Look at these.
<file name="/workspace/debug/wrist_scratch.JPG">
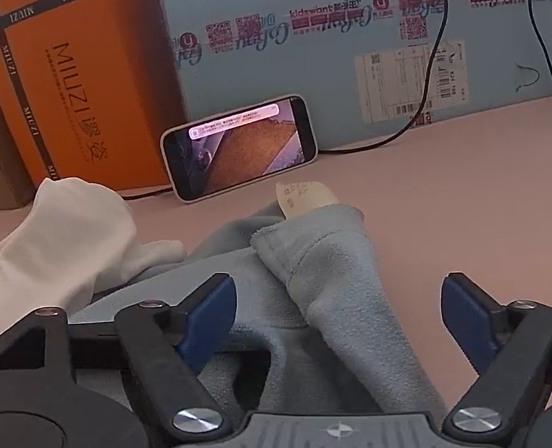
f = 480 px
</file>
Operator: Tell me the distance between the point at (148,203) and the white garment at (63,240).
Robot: 9.7in.
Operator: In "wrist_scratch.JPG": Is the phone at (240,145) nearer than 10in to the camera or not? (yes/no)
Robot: No.
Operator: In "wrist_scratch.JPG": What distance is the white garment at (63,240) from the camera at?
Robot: 9.3in.
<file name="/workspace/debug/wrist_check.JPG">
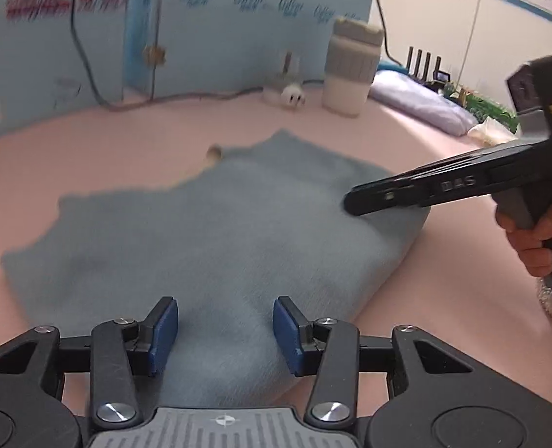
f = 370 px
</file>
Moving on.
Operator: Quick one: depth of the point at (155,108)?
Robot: 16.8in.
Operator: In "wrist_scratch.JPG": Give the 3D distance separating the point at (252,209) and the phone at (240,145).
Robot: 3.1in.
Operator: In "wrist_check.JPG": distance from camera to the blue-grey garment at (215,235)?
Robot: 8.5in.
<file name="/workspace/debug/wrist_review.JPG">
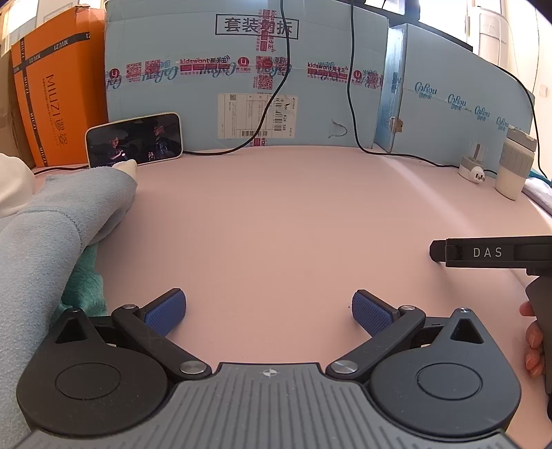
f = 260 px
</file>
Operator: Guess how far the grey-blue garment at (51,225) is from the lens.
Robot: 3.2in.
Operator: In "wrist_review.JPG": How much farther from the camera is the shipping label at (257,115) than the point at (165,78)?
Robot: 2.8in.
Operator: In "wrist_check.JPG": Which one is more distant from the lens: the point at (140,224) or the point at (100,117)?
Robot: The point at (100,117).
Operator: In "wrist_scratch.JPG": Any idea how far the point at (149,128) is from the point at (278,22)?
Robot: 6.8in.
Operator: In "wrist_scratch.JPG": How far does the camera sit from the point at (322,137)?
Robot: 19.5in.
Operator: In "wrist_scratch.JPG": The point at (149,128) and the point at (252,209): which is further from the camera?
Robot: The point at (149,128).
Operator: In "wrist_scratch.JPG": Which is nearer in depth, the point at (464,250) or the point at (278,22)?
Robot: The point at (464,250).
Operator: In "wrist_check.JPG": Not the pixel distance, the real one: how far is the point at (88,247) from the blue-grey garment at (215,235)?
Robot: 2.9in.
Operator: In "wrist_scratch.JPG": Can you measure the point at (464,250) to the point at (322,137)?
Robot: 9.5in.
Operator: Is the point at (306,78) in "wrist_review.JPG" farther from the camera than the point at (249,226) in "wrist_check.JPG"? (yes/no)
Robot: Yes.
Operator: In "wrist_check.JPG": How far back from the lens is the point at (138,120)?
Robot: 15.2in.
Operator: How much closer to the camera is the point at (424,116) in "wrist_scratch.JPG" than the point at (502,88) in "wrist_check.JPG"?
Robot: 42.2in.
